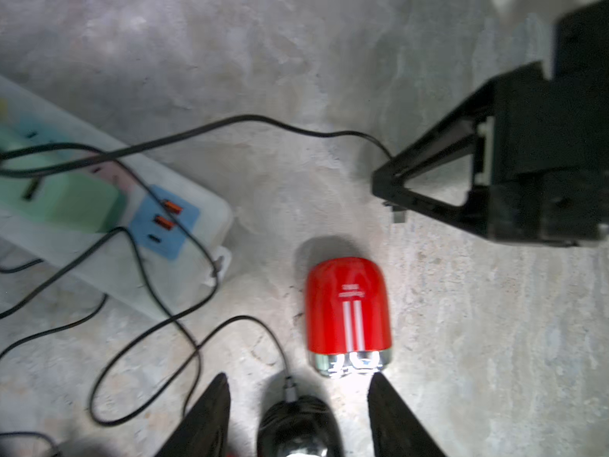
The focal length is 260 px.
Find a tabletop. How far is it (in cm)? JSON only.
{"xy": [513, 360], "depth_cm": 19.7}
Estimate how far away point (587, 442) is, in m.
0.196
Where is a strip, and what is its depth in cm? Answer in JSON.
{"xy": [209, 224], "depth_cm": 16.0}
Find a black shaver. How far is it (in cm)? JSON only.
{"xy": [298, 431], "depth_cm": 15.6}
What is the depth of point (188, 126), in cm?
19.1
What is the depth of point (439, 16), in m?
0.212
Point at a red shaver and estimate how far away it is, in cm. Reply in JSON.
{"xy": [350, 312], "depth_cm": 16.0}
